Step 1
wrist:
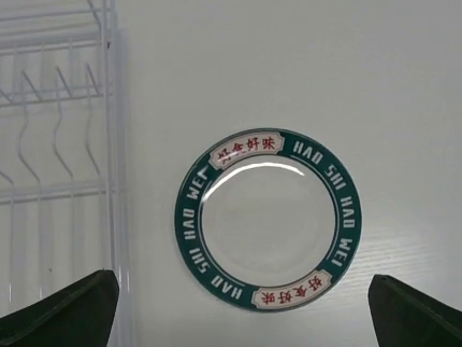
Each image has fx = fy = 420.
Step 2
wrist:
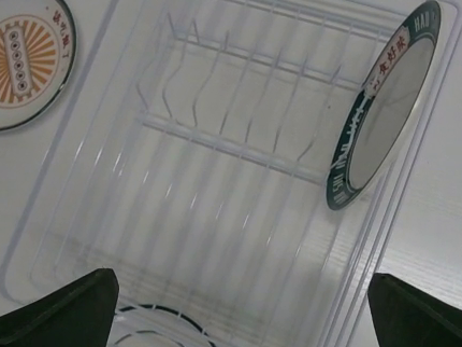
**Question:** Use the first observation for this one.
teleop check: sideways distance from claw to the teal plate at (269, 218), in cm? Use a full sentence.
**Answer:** Seen from the wrist camera, the teal plate at (269, 218) is offset from the fingertips by 2.6 centimetres to the right.

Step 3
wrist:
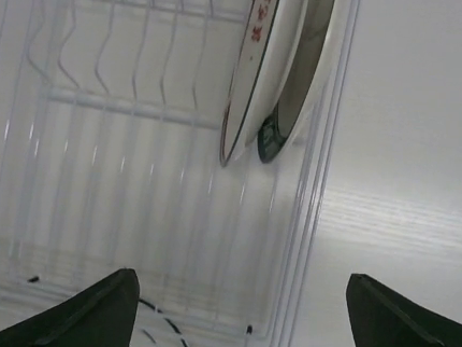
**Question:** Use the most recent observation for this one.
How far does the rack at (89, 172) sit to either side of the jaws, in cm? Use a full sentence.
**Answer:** For the fingers to line up with the rack at (89, 172), the hand should shift 15.9 centimetres to the left.

